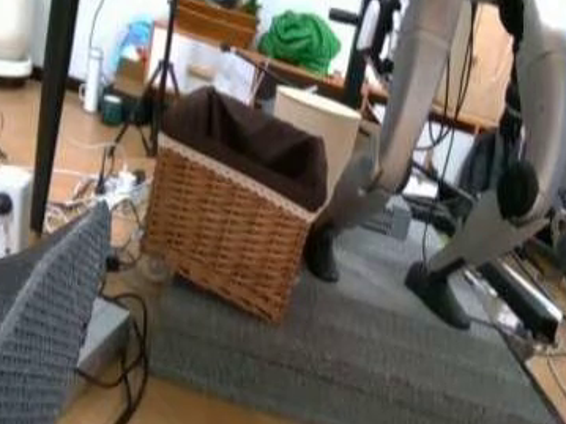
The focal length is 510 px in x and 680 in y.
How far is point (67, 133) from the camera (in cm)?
198.7
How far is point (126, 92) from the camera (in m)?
2.279
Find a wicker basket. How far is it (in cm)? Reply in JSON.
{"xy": [229, 234], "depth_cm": 93.2}
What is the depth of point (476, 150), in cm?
223.3
